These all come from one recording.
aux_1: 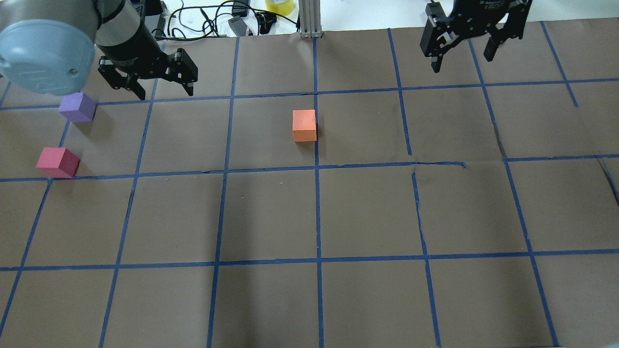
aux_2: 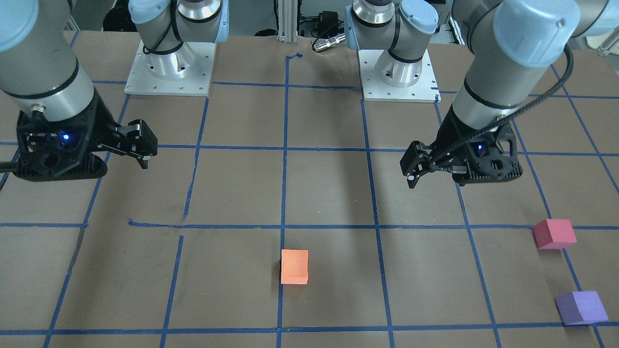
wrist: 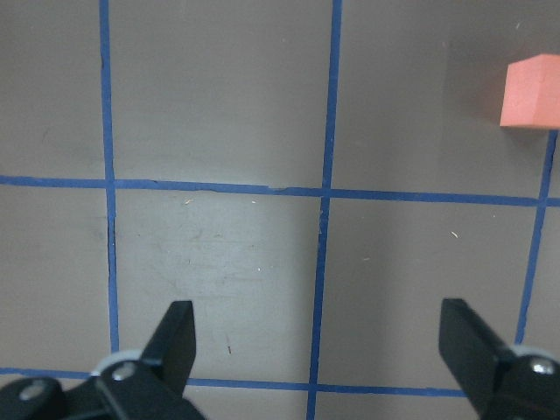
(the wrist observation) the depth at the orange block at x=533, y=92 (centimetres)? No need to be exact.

38 centimeters

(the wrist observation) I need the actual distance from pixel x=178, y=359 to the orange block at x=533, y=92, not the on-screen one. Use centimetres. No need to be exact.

40 centimeters

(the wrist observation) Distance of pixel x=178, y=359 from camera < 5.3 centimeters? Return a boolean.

false

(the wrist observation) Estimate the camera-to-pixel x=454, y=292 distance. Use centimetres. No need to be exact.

47 centimeters

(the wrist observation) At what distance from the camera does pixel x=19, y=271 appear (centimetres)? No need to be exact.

48 centimeters

